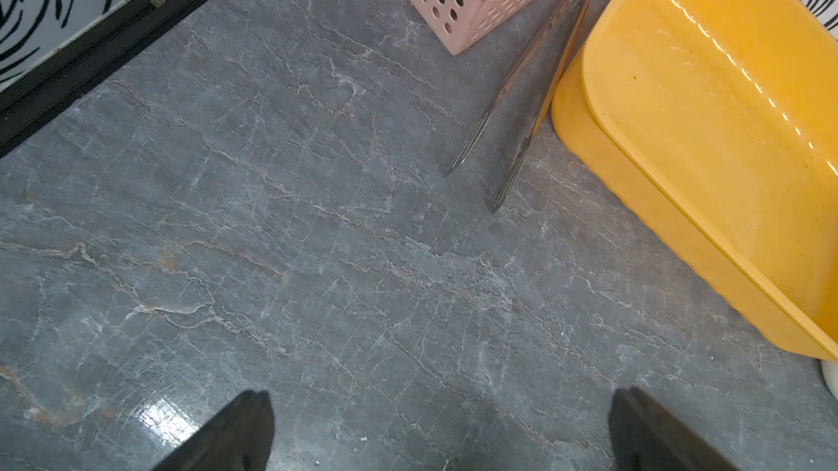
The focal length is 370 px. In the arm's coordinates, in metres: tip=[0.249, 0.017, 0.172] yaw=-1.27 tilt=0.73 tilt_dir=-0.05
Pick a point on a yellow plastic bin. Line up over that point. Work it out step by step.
Yellow plastic bin: pixel (717, 108)
Spot straight below the gripper: (367, 325)
Offset right in the image ≈ 0.346 m
Offset up in the image ≈ 0.191 m
Image right, in the arm's axes = (cos(yaw), sin(yaw)) = (cos(-1.27), sin(-1.27)) = (0.296, -0.955)
Image up, in the arm's axes = (-sin(yaw), cos(yaw)) = (0.955, 0.296)
Move = offset right · image right + offset up · image up = 0.346 · (0.296, -0.955) + 0.191 · (0.955, 0.296) = (0.285, -0.274) m
Target = tip + move = (0.249, 0.017) + (0.285, -0.274) = (0.534, -0.257) m
Distance to move = √(0.285² + (-0.274)²) = 0.395 m
Lined up already (within 0.02 m)? 0.395 ≥ 0.02, so no
